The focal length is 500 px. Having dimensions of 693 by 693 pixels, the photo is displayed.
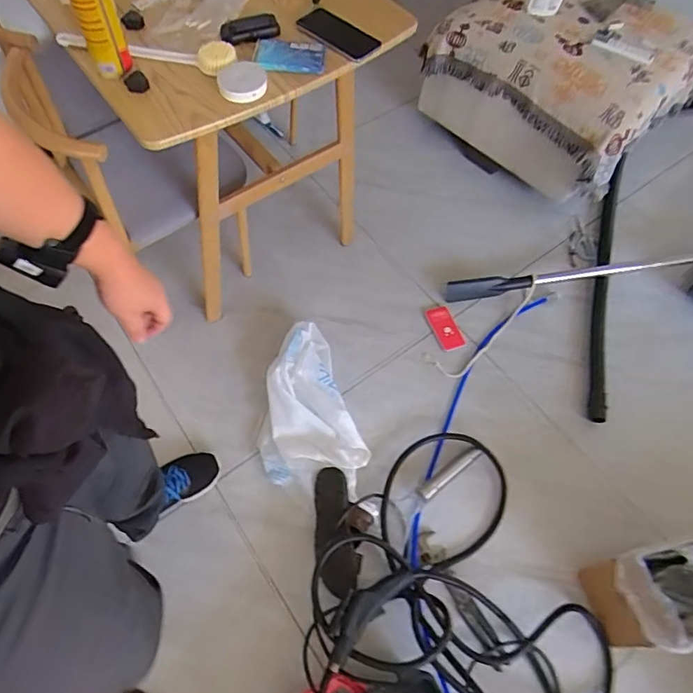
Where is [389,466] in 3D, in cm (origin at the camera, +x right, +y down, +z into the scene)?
(9.8, 28.4, 127.0)

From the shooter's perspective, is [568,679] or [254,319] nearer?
[568,679]

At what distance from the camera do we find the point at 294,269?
5.118 feet

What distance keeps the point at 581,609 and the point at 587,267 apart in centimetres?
90.1

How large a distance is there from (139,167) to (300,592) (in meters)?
0.98

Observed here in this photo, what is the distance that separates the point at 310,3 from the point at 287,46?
0.525ft

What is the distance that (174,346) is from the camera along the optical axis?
4.484 feet

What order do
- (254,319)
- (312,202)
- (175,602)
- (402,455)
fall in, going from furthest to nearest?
(312,202) → (254,319) → (402,455) → (175,602)

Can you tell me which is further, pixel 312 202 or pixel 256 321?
pixel 312 202

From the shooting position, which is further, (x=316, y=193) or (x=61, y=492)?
(x=316, y=193)

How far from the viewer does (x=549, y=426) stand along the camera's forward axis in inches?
53.93

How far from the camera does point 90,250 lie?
48.7 cm

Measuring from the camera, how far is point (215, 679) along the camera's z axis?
1052mm

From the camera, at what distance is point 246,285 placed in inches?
57.85

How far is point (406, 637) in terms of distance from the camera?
111.3 cm

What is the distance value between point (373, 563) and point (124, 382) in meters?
0.76

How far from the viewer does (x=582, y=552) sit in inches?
50.51

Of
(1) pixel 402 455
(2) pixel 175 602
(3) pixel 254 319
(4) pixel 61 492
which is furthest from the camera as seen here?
(3) pixel 254 319

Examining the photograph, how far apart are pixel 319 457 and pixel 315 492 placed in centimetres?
7.8

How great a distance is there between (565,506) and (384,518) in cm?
45.5

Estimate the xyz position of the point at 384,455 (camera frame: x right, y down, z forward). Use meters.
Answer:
(0.085, 0.260, 1.280)

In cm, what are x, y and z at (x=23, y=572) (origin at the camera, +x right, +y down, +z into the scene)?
(-30.9, 21.4, 47.2)

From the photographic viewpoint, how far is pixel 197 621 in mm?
1085
